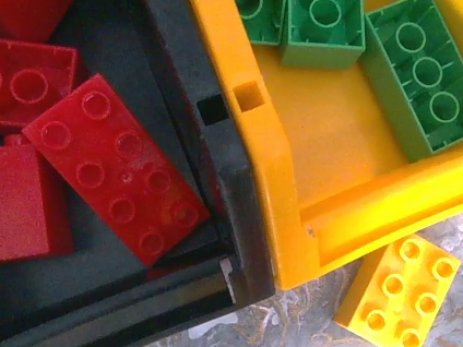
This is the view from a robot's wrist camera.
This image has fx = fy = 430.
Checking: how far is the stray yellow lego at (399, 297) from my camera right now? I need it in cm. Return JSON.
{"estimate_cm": 17.4}

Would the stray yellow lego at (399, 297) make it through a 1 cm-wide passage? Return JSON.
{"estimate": false}

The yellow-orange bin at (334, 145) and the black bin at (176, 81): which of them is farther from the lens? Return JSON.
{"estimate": "yellow-orange bin"}

